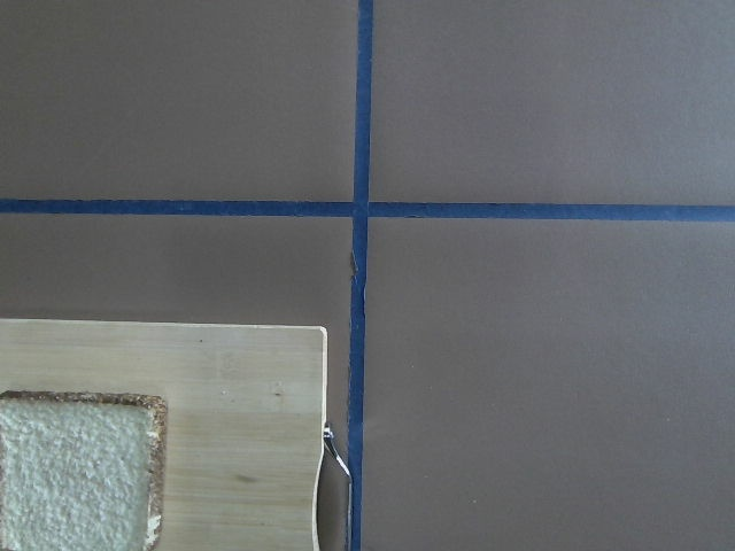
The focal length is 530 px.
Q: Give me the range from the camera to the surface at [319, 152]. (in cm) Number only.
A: 36.5
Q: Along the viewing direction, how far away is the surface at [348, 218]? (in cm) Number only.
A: 36.2
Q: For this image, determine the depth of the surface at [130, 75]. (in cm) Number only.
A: 37.4
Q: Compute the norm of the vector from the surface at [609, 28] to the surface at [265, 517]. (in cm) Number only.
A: 39.6
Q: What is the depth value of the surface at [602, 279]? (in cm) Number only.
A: 35.2
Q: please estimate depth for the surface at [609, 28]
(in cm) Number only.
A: 35.6
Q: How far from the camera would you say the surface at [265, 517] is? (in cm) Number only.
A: 34.5
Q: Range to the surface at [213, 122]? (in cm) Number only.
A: 37.0
